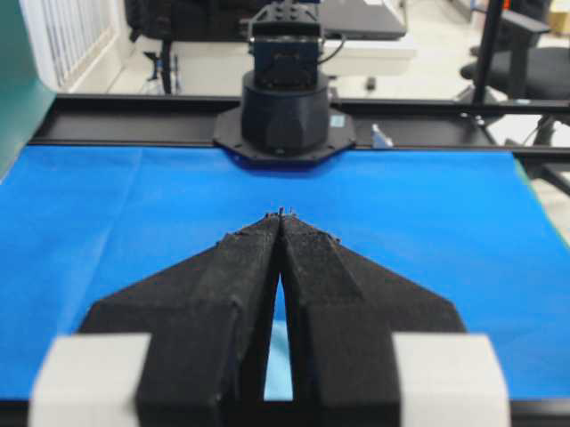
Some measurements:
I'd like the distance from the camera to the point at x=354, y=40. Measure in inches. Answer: The camera is 35.5 in from the point at x=354, y=40.
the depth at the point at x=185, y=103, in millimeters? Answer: 575 mm from the camera.
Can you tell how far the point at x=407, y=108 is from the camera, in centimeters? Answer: Roughly 57.8 cm from the viewpoint.
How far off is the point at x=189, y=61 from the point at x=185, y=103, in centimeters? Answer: About 46.8 cm.
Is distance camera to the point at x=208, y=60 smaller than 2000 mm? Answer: Yes
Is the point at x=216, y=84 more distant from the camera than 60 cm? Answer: Yes
